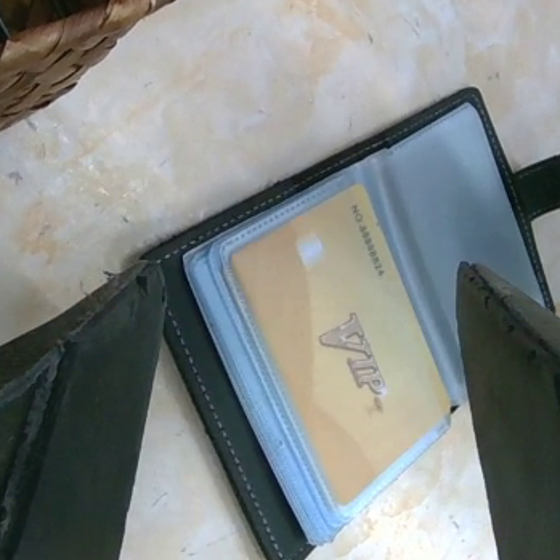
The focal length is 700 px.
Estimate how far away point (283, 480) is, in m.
0.20
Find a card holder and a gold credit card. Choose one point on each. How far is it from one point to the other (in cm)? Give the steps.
Card holder: at (384, 166), depth ~ 23.4 cm
Gold credit card: at (318, 275), depth ~ 21.1 cm
Difference across the image ~ 4.1 cm
Depth difference = 23.4 - 21.1 = 2.3 cm
Distance = sqrt(difference across the image**2 + depth difference**2) = sqrt(4.1**2 + 2.3**2) = 4.7 cm
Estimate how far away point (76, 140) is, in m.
0.18
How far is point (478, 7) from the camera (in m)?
0.28
